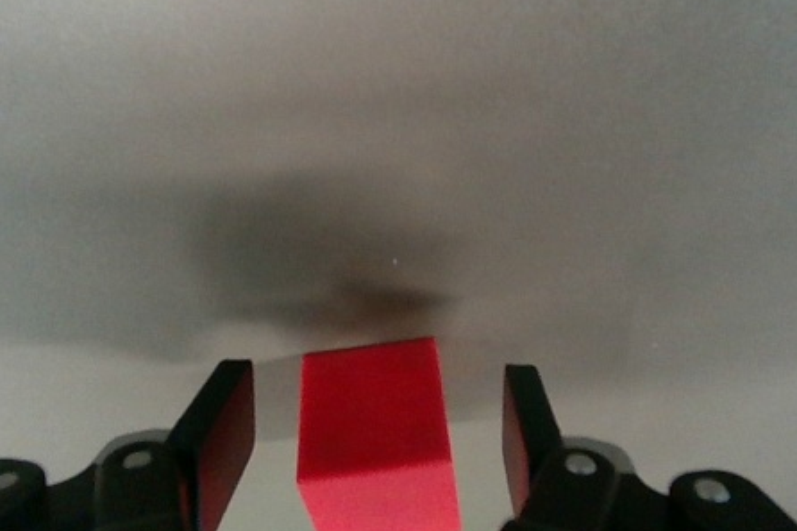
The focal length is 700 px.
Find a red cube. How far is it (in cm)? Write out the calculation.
Position in the image: (376, 444)
Opposite edges: (297, 456), (449, 435)
Apparent span = sqrt((449 - 297)^2 + (456 - 435)^2) = 153 px
True span ≈ 3.5 cm
Depth = focal length * true span / apparent span = 700 * 3.5 / 153 = 16.0 cm
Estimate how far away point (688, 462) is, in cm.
22.1
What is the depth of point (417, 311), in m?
0.172
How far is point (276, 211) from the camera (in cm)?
15.0
